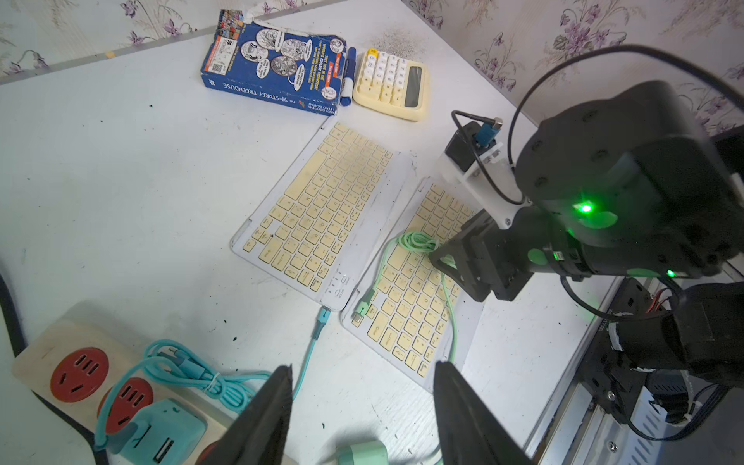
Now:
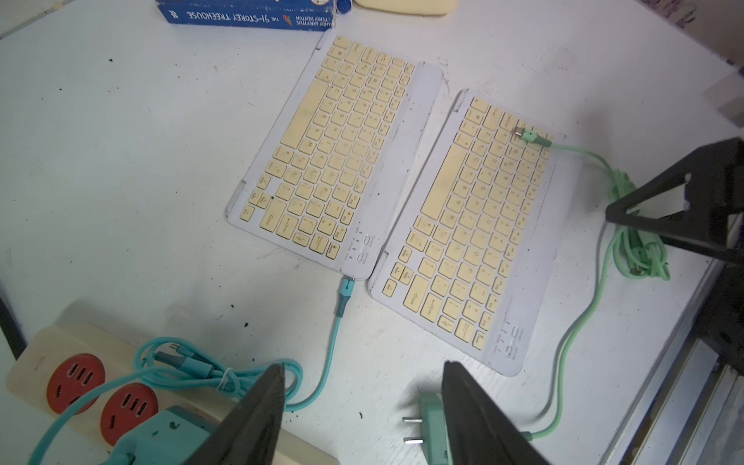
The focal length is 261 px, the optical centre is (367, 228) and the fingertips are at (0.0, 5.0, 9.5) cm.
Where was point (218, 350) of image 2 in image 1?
[208, 358]
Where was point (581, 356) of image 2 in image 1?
[498, 388]
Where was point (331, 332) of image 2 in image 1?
[306, 352]
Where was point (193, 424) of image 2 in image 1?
[189, 413]
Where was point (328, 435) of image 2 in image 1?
[293, 441]
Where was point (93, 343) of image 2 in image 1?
[101, 339]
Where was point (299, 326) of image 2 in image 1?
[280, 344]
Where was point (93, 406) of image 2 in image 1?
[93, 394]
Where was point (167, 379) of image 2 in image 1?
[167, 375]
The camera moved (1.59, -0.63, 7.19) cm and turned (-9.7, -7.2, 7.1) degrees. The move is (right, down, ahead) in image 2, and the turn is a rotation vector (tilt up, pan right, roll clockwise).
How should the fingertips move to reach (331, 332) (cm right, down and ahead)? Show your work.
Match in image 1: (306, 352)
Lens distortion: small, but non-square pixels can throw off triangulation
Depth by eye ≈ 23.0 cm
Right of the camera ≈ -3.2 cm
Down from the camera ≈ 8.6 cm
Offset = (right, down, depth) − fingertips = (-3.2, 8.6, 23.0) − (0.0, 5.0, 9.5) = (-3.2, 3.6, 13.5) cm
Between the fingers? no
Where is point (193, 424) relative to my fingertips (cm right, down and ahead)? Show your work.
Match in image 1: (189, 413)
Lens distortion: small
With the camera's turn undone = (189, 413) rotated by (9.7, 7.2, -7.1) degrees = (265, 359)
Disparity in x = 265 − 193 = 72 px
Pixels from centre = 265 − 367 = -102 px
Depth = (focal length × move right − pixels from centre × move ahead) / disparity = (261 × 1.59 − (-102) × 7.19) / 72 = (414.99 − (-733.38)) / 72 = 1148.37 / 72 = 15.9 cm
Right of the camera ≈ -10.6 cm
Down from the camera ≈ 11.2 cm
Offset = (right, down, depth) − fingertips = (-10.6, 11.2, 15.9) − (0.0, 5.0, 9.5) = (-10.6, 6.2, 6.4) cm
Between the fingers? no
